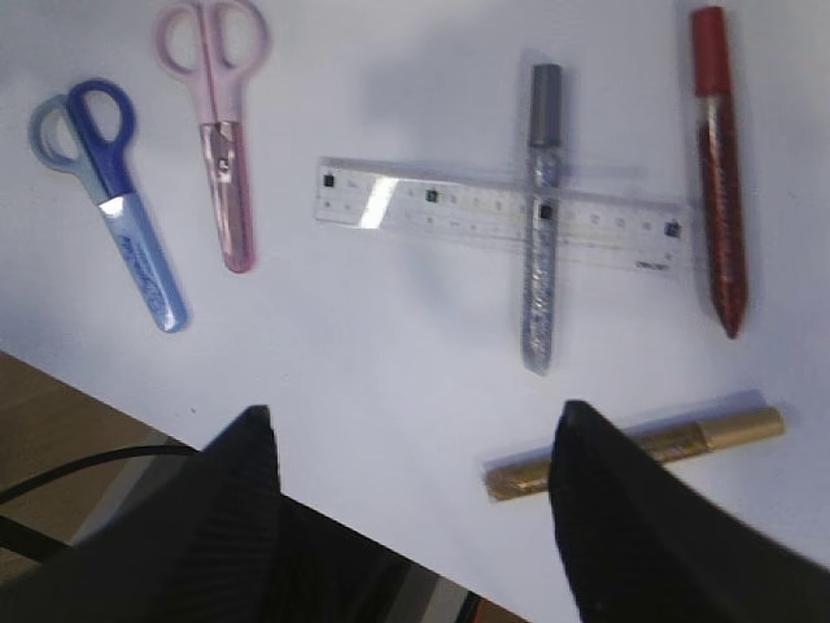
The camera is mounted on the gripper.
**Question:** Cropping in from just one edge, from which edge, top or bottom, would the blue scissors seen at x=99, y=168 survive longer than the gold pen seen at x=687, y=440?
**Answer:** Bottom.

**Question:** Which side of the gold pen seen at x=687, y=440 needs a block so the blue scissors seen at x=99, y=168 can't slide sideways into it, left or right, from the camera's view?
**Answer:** Left.

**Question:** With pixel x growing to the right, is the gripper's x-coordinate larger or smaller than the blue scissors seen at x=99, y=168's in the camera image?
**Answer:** Larger.

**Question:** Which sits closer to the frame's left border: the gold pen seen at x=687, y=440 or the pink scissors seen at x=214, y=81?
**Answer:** The pink scissors.

